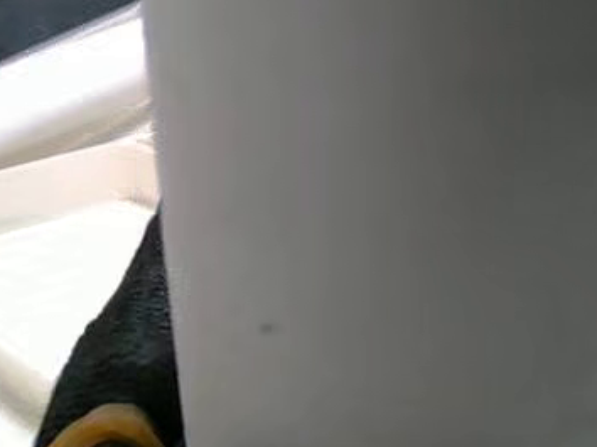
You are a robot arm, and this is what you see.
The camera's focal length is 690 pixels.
The estimated depth of pixel column 32, row 272 from the camera is 25.9 centimetres.
Relative to the camera, pixel column 255, row 167 sits at a depth of 5.4 centimetres.
The camera is separated from pixel column 58, row 189 by 29.8 centimetres.
From the viewpoint of this photo, pixel column 46, row 216 is 29.0 centimetres away.
The distance of pixel column 58, row 189 from pixel column 46, row 216 is about 1.5 centimetres.
